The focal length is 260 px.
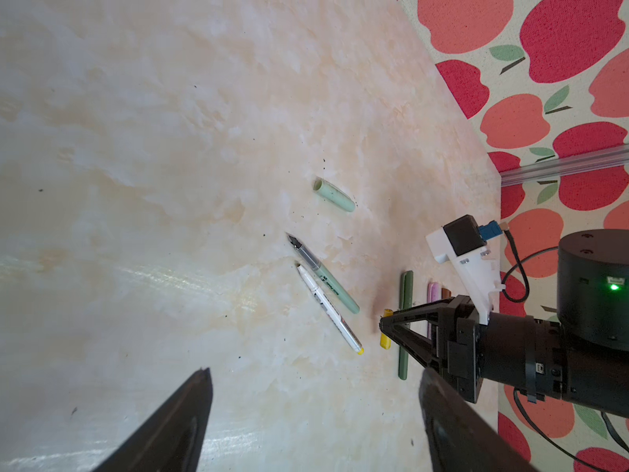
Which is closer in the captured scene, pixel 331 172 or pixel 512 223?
pixel 331 172

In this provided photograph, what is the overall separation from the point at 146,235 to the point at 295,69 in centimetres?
21.4

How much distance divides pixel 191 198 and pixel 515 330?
0.960 ft

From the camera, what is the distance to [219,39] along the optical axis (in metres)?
0.223

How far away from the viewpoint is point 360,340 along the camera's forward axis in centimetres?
31.7

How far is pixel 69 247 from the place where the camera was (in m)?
0.154

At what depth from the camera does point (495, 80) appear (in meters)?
0.571

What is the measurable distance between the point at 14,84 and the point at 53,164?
4.2 centimetres

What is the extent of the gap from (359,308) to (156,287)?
0.208m

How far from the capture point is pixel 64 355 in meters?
0.150

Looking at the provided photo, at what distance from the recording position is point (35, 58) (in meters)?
0.148

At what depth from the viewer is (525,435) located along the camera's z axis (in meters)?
0.619

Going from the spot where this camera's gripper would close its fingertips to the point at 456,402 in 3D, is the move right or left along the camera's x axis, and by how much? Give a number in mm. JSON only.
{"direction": "right", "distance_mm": 41}

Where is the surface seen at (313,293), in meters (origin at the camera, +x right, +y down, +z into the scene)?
(-0.001, 0.055, 0.274)

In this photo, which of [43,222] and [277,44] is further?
[277,44]

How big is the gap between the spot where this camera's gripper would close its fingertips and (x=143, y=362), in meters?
0.139

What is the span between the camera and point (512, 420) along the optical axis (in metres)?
0.642

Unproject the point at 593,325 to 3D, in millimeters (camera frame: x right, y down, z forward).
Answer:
(194, 58, 184)

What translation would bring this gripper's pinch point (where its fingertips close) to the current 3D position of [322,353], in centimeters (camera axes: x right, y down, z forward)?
(0.9, 6.5, 18.1)

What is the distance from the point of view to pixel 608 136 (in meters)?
0.635

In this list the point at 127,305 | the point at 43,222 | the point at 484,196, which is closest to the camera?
the point at 43,222

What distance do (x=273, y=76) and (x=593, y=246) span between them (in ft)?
0.965

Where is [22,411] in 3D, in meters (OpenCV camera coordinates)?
(-0.151, 0.085, 0.138)

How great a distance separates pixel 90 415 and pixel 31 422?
0.080 ft

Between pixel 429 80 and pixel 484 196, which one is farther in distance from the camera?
pixel 484 196

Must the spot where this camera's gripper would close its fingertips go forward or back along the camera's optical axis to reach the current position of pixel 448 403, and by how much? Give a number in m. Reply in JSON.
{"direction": "back", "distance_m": 0.019}

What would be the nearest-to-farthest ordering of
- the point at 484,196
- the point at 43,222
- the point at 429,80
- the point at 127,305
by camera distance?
the point at 43,222 → the point at 127,305 → the point at 429,80 → the point at 484,196
